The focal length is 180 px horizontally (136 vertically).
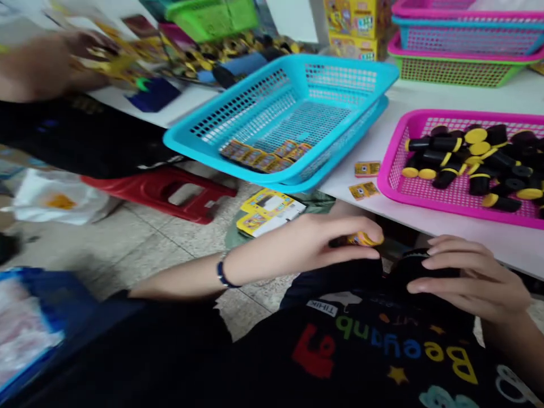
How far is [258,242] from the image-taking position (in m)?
0.191

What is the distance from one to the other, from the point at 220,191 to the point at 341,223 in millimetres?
1405

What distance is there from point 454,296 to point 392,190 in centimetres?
17.4

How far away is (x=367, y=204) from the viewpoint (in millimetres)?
303

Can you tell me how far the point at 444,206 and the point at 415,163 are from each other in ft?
0.514

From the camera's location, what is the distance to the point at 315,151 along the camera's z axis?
8.83 inches

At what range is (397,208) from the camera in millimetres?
272

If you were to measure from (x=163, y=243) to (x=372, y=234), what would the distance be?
1711 mm

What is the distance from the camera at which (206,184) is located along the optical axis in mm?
1416

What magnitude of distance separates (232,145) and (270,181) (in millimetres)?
203

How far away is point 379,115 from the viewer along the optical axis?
0.305m

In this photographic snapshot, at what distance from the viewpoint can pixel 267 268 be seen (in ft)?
0.573

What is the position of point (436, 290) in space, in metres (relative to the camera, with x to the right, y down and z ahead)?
(0.140, 0.104, 0.120)

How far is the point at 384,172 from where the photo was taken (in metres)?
0.231

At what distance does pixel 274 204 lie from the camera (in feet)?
3.010

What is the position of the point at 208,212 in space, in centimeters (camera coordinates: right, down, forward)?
(-40.5, 7.8, 155.1)

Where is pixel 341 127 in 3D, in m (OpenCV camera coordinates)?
(0.087, -0.135, 0.226)
